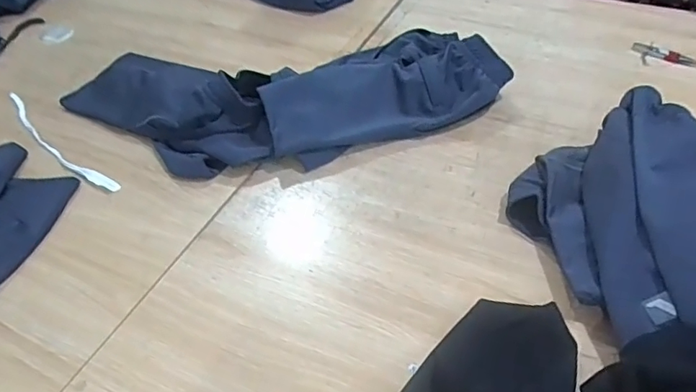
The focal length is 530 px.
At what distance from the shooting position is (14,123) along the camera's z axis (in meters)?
0.83

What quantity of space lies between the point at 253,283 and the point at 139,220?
185mm

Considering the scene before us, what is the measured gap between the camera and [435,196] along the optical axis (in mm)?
694

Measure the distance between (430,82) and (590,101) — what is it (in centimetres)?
25.2

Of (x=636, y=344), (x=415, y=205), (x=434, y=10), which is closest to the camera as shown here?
(x=636, y=344)

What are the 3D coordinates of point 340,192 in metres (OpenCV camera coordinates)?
(-0.010, -0.005, 0.713)

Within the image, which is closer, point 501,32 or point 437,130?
point 437,130

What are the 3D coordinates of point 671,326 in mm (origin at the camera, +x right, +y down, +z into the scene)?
(296, 120, 484)

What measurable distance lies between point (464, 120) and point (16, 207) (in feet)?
2.08

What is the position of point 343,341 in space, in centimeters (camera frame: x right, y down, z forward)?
(-0.5, 15.4, 56.3)

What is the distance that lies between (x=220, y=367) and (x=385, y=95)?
456mm

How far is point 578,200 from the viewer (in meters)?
0.64

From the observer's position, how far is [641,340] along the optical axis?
476mm

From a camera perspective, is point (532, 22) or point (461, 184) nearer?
point (461, 184)

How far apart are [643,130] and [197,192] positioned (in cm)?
55.8

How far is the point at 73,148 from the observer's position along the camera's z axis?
2.609 feet

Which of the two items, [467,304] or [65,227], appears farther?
[65,227]

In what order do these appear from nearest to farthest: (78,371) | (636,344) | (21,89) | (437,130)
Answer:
(636,344) < (78,371) < (437,130) < (21,89)

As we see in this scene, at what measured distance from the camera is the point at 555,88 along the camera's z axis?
0.84 metres

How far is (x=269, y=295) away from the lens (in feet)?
2.00

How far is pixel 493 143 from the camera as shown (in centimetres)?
76.3

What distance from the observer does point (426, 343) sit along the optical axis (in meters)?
0.55

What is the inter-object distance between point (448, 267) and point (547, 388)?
0.18 m
